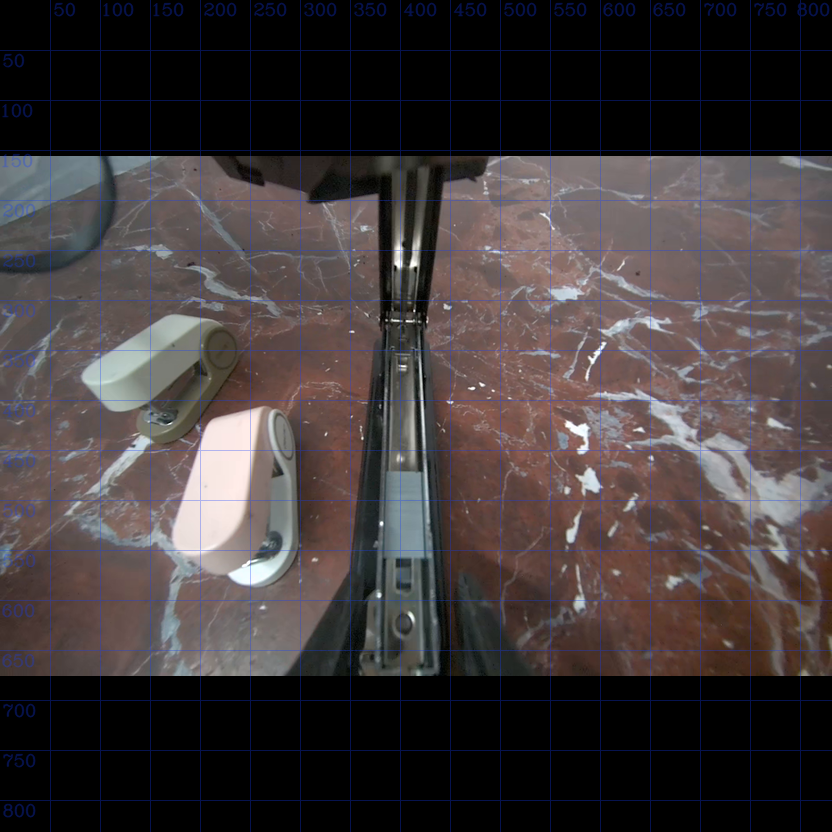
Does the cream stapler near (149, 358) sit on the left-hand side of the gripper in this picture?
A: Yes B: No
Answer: A
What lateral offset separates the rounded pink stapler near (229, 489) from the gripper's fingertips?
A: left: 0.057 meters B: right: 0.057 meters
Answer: A
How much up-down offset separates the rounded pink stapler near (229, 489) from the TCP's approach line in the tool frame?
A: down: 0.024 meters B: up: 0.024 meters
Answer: B
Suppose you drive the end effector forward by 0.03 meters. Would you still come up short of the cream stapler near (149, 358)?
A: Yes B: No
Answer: A
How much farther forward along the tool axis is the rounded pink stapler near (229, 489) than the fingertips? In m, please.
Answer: 0.015 meters
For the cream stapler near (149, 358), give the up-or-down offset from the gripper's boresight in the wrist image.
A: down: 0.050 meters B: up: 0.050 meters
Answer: B
